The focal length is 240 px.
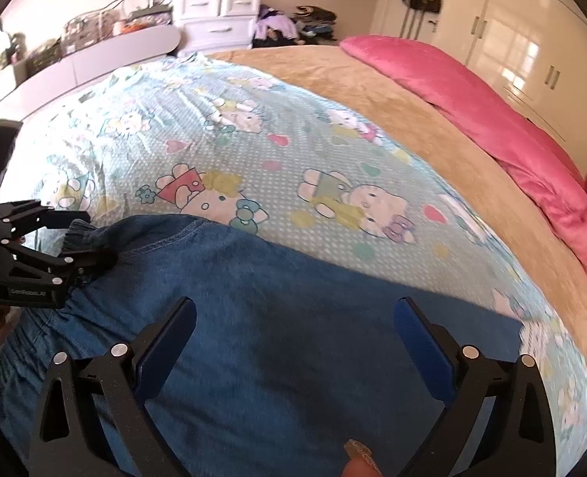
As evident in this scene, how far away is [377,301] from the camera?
173 millimetres

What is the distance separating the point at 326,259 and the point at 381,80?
29.39 inches

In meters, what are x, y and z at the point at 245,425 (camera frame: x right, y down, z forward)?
(-0.027, 0.108, 0.107)

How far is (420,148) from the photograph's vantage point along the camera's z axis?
1.187 ft

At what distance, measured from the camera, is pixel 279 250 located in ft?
0.602

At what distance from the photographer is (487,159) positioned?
17.21 inches

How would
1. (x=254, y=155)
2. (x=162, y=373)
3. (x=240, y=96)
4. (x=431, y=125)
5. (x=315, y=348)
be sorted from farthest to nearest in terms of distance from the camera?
(x=431, y=125) > (x=240, y=96) > (x=254, y=155) > (x=315, y=348) > (x=162, y=373)

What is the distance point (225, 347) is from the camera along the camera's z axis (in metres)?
0.133

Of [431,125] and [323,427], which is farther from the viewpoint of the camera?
[431,125]

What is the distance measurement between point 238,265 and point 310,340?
0.233 ft

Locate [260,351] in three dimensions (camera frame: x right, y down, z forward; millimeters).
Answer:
(-20, 69, 136)

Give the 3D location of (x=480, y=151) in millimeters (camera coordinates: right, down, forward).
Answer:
(478, -218, 453)

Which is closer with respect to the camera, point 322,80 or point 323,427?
point 323,427

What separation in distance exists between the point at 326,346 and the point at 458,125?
705 millimetres

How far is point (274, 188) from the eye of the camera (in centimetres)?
24.2

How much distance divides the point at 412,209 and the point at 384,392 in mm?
199

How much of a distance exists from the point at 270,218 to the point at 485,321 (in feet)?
0.770

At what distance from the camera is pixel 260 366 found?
0.426 feet

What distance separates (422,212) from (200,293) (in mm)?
246

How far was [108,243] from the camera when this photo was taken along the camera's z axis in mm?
151

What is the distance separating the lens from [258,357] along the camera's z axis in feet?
0.436

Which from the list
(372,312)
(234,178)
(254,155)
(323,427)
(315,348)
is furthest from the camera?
(254,155)

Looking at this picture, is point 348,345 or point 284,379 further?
point 348,345
